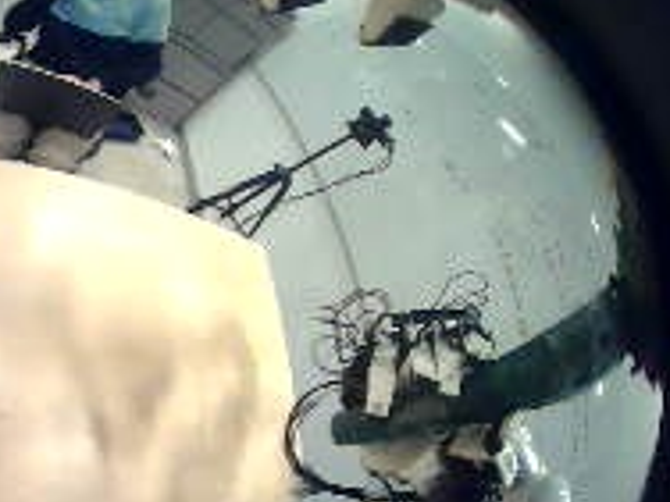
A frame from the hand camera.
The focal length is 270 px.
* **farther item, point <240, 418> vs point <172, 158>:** point <172, 158>
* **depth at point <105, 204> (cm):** 39.8
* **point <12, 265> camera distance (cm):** 18.2
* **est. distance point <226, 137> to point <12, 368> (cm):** 186.6
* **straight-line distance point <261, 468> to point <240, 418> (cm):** 15.9
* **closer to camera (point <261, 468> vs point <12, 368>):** point <12, 368>
